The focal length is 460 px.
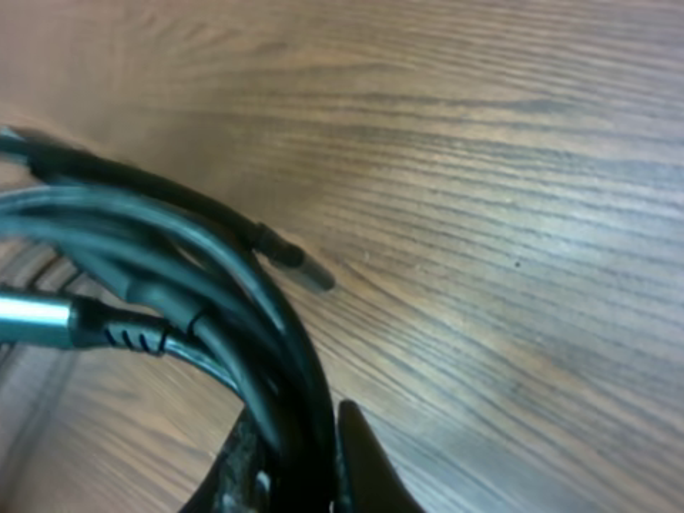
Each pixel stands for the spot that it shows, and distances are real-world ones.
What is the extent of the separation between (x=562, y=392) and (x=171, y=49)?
366mm

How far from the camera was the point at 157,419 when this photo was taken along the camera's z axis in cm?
33.7

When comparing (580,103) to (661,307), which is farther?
(580,103)

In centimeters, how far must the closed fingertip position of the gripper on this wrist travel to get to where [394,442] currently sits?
18.2

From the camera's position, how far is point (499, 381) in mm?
240

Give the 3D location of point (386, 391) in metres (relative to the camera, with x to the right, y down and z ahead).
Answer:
(0.025, 0.076, 0.264)

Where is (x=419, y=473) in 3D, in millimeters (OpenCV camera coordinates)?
(42, 118, 253)

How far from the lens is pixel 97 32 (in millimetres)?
412

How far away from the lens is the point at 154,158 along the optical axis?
1.189ft

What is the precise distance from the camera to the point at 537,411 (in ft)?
0.758

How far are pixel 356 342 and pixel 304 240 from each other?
0.240ft

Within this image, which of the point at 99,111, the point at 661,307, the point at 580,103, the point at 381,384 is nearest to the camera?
the point at 661,307

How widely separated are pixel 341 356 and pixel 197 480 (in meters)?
0.143

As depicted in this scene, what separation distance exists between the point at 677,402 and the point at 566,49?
17.6 centimetres

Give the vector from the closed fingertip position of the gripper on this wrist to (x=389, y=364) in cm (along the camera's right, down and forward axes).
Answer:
(3.2, 2.7, 17.0)

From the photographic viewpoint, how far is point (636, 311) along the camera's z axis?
218 millimetres

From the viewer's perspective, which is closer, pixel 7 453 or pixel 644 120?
pixel 644 120

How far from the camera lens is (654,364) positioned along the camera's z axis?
21.3cm

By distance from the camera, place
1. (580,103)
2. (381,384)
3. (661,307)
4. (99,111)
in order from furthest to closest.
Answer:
1. (99,111)
2. (381,384)
3. (580,103)
4. (661,307)

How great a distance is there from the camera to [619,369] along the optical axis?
218 mm

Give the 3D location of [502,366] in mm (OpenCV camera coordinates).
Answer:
(81, 56, 240)

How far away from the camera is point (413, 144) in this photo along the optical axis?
0.271m

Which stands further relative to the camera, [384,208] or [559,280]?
[384,208]

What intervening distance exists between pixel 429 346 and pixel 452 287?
3.5 cm

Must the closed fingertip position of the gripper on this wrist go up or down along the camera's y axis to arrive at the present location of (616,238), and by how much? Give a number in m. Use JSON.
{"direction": "up", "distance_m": 0.043}

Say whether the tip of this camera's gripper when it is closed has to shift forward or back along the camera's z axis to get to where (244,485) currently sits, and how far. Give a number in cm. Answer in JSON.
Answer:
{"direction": "back", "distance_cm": 3.3}

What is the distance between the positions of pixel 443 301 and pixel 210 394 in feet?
0.575
